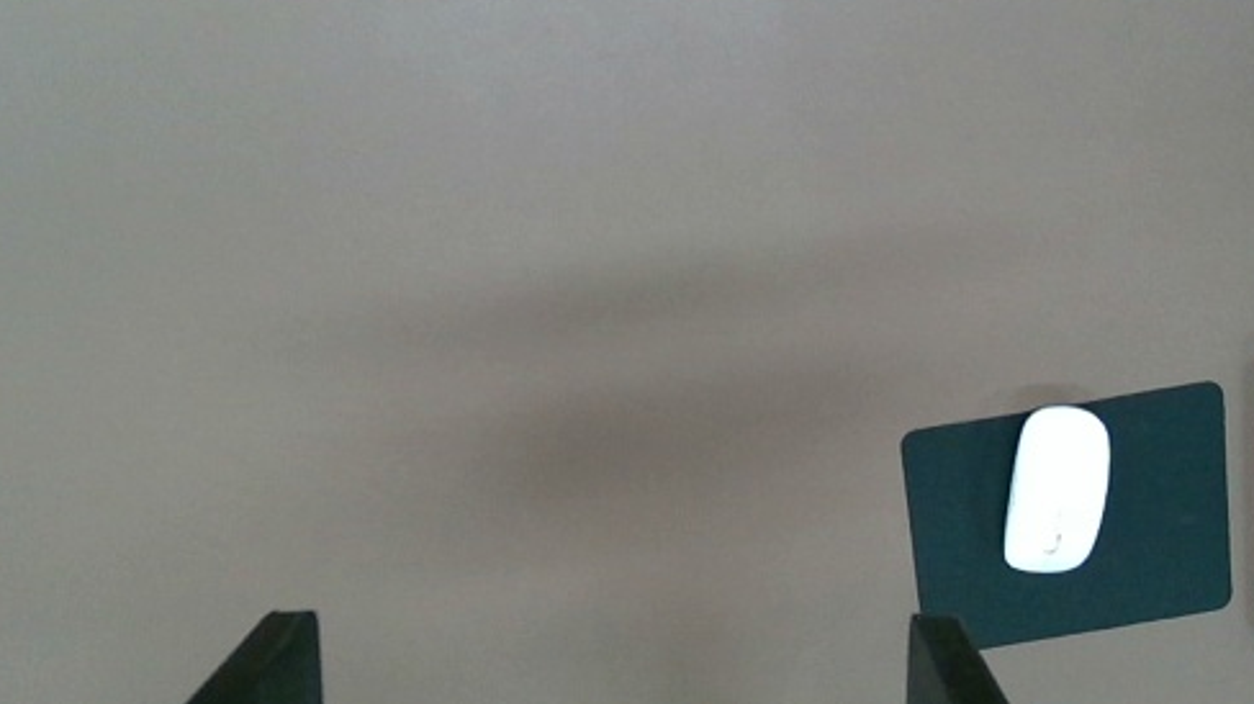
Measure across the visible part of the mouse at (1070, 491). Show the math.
Actual size ≈ 5.9 cm
Edges: (1014, 483), (1105, 497)
Size in pixels = √((1105 − 1014)² + (497 − 483)²) = 92 px
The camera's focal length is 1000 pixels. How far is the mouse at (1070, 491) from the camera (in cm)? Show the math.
Distance = focal length × actual size ÷ size in pixels = 1000 × 5.9 ÷ 92 = 64.1 cm
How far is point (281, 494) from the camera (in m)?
0.626
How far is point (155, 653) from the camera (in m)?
0.649
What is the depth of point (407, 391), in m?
0.614
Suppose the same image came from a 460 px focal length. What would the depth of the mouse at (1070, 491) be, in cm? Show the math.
Distance = focal length × actual size ÷ size in pixels = 460 × 5.9 ÷ 92 = 29.5 cm
